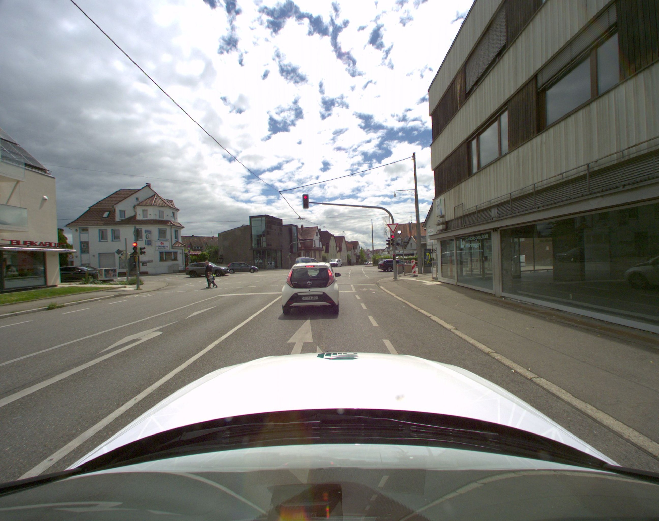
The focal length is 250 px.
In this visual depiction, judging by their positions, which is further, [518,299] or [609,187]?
[518,299]

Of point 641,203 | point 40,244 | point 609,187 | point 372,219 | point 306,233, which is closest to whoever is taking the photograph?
point 641,203

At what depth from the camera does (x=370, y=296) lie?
10281mm

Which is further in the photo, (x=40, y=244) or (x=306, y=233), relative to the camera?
(x=306, y=233)

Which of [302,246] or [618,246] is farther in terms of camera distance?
[302,246]

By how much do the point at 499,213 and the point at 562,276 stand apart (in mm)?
5783

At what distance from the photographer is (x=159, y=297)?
12967mm

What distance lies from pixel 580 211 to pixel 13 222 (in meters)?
23.9

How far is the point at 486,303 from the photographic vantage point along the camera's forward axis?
7.56 metres

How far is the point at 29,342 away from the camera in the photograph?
537 cm

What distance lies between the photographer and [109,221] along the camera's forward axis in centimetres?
3611

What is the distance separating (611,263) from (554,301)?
5.68 meters

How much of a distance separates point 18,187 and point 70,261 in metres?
27.9

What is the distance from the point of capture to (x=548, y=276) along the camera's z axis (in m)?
12.5

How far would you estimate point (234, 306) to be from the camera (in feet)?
28.1

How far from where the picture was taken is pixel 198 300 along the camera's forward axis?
10.7 m

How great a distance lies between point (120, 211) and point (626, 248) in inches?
2009

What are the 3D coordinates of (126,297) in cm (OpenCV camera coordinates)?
(-1131, 206, 1344)

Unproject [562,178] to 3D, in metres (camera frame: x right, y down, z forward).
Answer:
(5.28, -1.83, 5.71)

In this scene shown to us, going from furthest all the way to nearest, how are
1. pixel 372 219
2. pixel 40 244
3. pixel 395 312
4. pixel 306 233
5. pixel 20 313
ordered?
pixel 306 233, pixel 372 219, pixel 40 244, pixel 20 313, pixel 395 312

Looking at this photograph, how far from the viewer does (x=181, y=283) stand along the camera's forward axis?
21847 mm

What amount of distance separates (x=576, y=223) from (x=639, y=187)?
8.04m

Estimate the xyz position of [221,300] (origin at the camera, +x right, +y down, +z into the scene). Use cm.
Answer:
(-482, 173, 1057)
